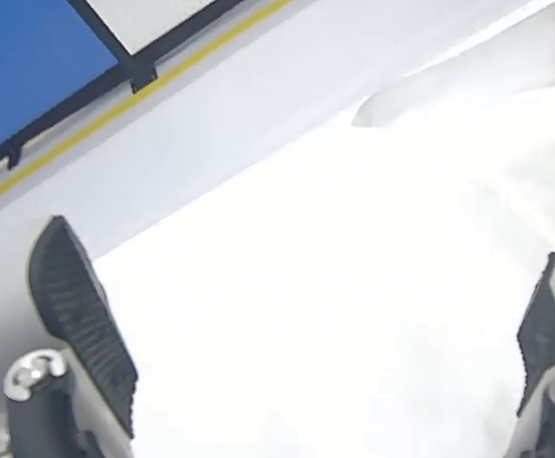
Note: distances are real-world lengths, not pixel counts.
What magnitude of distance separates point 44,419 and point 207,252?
0.959 feet

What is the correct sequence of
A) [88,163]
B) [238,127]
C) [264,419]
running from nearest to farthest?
[264,419], [238,127], [88,163]

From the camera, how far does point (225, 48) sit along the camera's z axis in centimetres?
206.0

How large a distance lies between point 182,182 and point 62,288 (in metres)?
1.566

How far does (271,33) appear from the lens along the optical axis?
1947mm

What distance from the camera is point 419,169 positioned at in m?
0.312

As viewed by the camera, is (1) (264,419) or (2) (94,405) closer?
(2) (94,405)

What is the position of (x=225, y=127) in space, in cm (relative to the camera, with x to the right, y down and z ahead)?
(-17.9, -36.0, 170.8)

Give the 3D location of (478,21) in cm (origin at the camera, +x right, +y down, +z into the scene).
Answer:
(60.5, -62.8, 141.0)

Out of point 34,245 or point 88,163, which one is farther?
point 88,163

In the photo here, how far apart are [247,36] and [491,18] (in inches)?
39.74

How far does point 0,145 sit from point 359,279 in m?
2.403

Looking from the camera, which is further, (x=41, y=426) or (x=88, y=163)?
(x=88, y=163)

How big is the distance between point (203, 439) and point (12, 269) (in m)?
0.221

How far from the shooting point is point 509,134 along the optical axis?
292mm

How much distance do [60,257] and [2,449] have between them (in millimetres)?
36

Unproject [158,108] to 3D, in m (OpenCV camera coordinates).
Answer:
(-0.490, -0.498, 2.016)

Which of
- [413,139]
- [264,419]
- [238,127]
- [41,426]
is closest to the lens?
[41,426]

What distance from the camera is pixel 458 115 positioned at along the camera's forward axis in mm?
321

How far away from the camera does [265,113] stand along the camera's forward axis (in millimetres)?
1638

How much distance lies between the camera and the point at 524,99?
0.989 ft

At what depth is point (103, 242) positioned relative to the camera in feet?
5.375

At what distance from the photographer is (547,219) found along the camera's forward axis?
0.817ft
